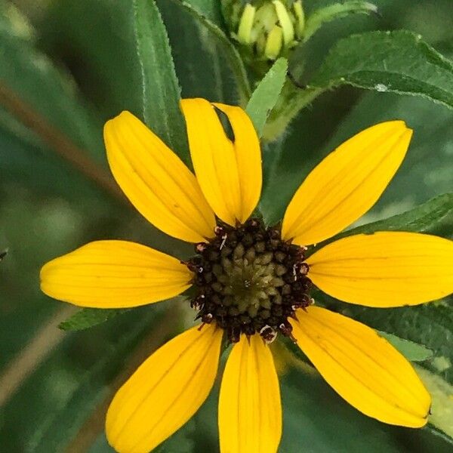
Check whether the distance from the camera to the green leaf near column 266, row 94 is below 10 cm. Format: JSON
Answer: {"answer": false}
